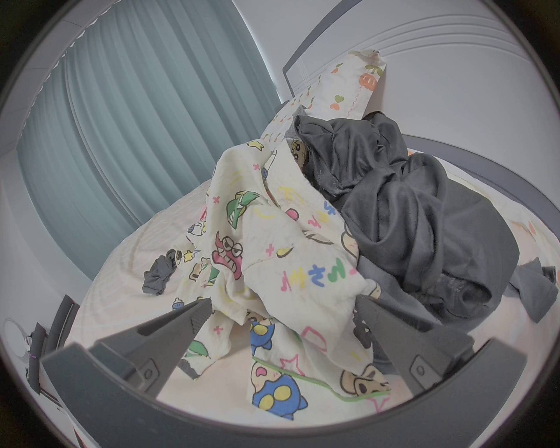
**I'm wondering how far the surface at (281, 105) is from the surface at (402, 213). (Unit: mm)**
Looks like 1301 mm.

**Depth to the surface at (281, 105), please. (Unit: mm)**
About 992 mm.

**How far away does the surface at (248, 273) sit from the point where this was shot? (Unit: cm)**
The surface at (248, 273) sits about 10.9 cm away.

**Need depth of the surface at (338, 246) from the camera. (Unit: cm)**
I'd estimate 9.8 cm.

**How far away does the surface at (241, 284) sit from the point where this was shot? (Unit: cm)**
I'd estimate 12.5 cm.

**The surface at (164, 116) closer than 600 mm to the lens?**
No.

